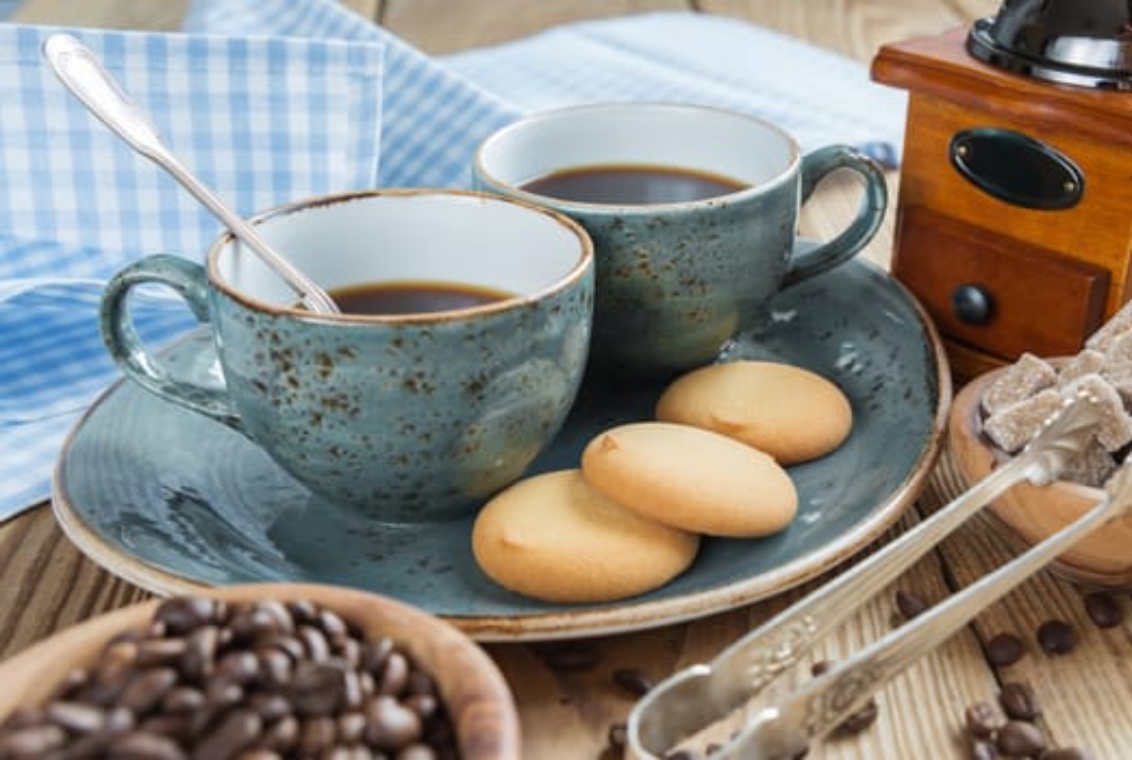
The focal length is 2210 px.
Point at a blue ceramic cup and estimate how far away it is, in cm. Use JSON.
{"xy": [385, 365], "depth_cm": 50.3}
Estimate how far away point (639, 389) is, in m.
0.607
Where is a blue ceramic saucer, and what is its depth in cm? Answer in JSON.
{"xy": [281, 535], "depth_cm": 54.4}
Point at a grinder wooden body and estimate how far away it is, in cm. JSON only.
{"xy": [1020, 216], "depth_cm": 60.8}
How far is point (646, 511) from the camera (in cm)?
51.0
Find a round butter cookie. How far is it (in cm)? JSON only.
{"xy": [574, 543], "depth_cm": 50.3}
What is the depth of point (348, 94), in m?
0.756
